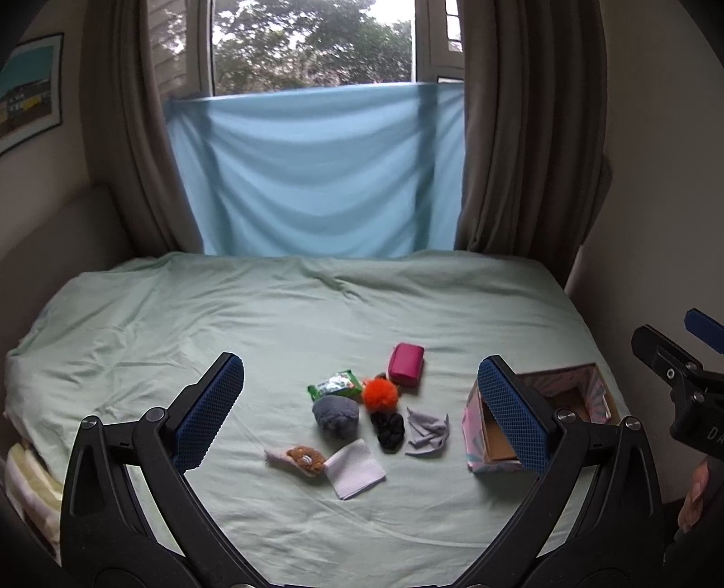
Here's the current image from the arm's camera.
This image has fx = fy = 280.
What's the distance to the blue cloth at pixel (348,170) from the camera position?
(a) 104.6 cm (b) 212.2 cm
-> a
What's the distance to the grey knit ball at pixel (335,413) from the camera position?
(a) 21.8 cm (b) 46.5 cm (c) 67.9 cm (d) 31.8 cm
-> b
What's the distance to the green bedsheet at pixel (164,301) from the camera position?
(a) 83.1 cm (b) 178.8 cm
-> a
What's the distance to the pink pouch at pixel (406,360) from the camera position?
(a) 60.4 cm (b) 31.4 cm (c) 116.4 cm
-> a
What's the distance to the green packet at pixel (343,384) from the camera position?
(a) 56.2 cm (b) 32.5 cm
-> a
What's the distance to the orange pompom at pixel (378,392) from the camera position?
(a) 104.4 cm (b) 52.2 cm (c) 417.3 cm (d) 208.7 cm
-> b
